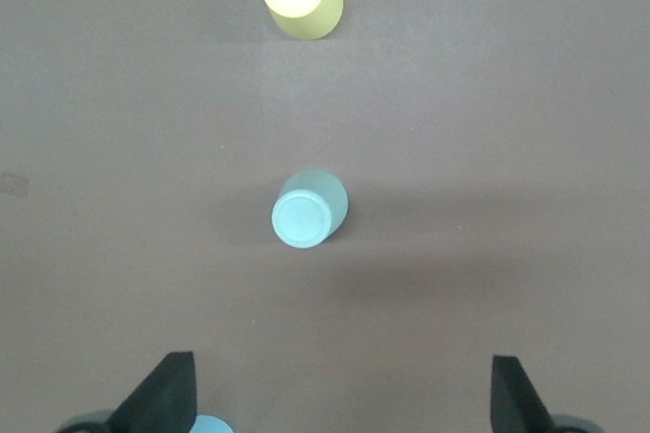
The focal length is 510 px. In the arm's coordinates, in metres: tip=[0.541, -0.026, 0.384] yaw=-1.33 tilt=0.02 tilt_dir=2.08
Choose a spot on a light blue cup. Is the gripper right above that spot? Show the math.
Light blue cup: at (313, 202)
Spot straight below the gripper: (374, 195)
Gap right in the image ≈ -0.055 m
Gap up in the image ≈ 0.006 m
Image right, in the arm's axes = (cos(yaw), sin(yaw)) = (cos(-1.33), sin(-1.33)) = (0.238, -0.971)
Image up, in the arm's axes = (-sin(yaw), cos(yaw)) = (0.971, 0.238)
Move = gap right × image right + gap up × image up = -0.055 × (0.238, -0.971) + 0.006 × (0.971, 0.238) = (-0.007, 0.055) m
Target = tip + move = (0.541, -0.026) + (-0.007, 0.055) = (0.534, 0.029) m
Distance to move = √((-0.007)² + 0.055²) = 0.055 m
Lined up (within 0.02 m)? 0.055 ≥ 0.02, so no
